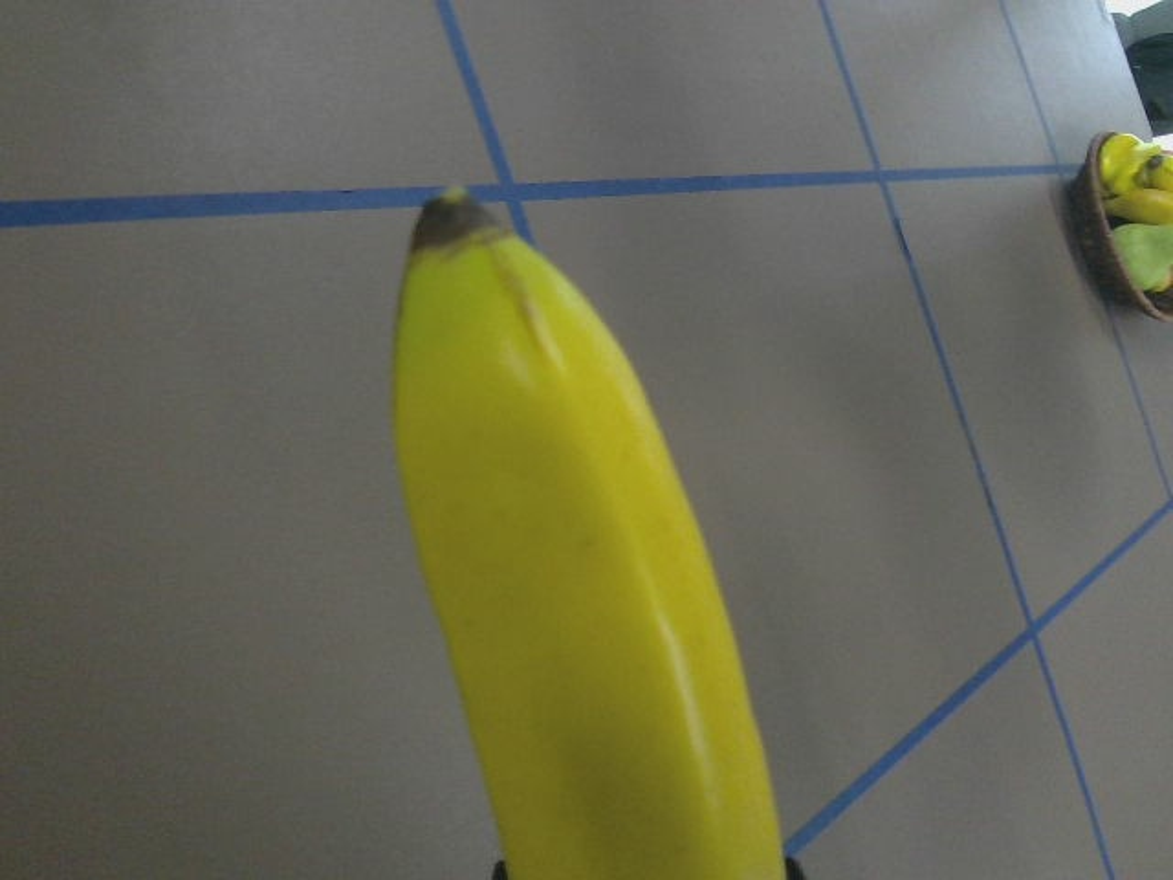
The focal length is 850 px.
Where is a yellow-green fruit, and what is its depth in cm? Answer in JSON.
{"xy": [569, 572], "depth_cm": 10.5}
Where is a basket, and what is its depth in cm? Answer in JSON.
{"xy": [1093, 228], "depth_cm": 80.7}
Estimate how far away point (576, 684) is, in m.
0.10
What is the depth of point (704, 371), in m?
0.49
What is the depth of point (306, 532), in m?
0.34
